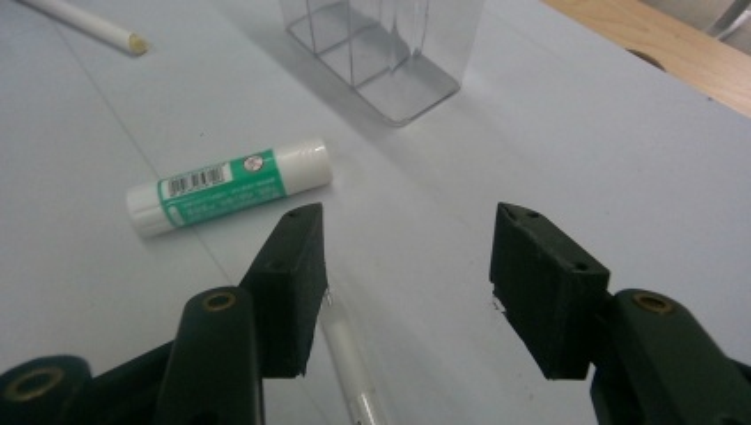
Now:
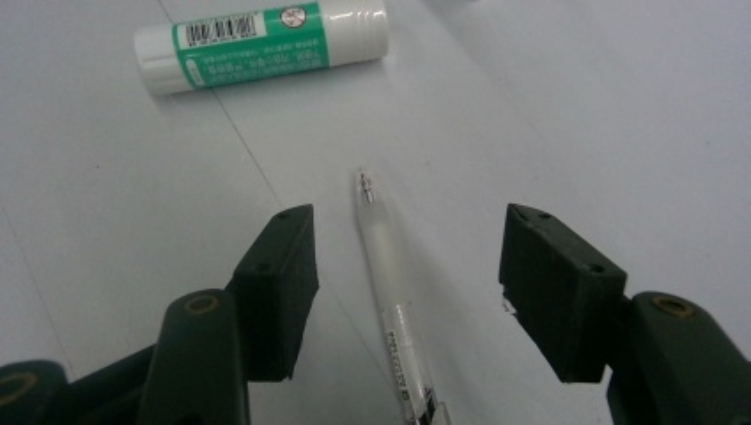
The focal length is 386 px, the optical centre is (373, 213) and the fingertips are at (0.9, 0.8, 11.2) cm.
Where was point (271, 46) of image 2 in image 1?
[238, 187]
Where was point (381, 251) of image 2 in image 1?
[343, 346]
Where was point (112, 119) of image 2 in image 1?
[106, 262]
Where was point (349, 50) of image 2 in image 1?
[301, 180]
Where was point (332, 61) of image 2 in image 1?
[288, 191]
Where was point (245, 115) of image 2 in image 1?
[220, 244]
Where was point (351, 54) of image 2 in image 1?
[303, 183]
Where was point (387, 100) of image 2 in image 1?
[338, 215]
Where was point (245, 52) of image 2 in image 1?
[216, 194]
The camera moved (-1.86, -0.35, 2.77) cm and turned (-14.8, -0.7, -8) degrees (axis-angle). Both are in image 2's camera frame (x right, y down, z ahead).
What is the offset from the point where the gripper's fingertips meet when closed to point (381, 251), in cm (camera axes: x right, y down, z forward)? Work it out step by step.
Match in image 1: (343, 346)
Lens distortion: small
Corrected for the turn = (343, 346) rotated by (14.8, 0.7, 8) degrees = (339, 237)
Parallax in x = 339 - 381 = -42 px
Pixels from centre = 339 - 373 = -34 px
Depth = (focal length × move right - pixels from centre × move ahead) / parallax = (386 × (-1.86) - (-34) × 2.77) / (-42) = (-717.96 - (-94.18)) / (-42) = -623.78 / (-42) = 14.9 cm
Right of the camera = (x - centre x) × depth / focal length = (381 - 373) × 14.9 / 386 = 0.3 cm
Down from the camera = (y - centre y) × depth / focal length = (251 - 213) × 14.9 / 386 = 1.5 cm
Offset = (right, down, depth) - fingertips = (0.3, 1.5, 14.9) - (0.9, 0.8, 11.2) = (-0.6, 0.7, 3.7) cm
Between the fingers? no
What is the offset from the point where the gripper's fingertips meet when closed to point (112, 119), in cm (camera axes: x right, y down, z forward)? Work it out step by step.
Match in image 1: (106, 262)
Lens distortion: small
Corrected for the turn = (106, 262) rotated by (14.8, 0.7, 8) degrees = (112, 124)
Parallax in y = 124 - 119 = 5 px, too small to triangulate
Estimated depth ≈ 16.1 cm
Right of the camera = (x - centre x) × depth / focal length = (112 - 373) × 16.1 / 386 = -10.9 cm
Down from the camera = (y - centre y) × depth / focal length = (119 - 213) × 16.1 / 386 = -3.9 cm
Offset = (right, down, depth) - fingertips = (-10.9, -3.9, 16.1) - (0.9, 0.8, 11.2) = (-11.8, -4.7, 4.9) cm
Between the fingers? no
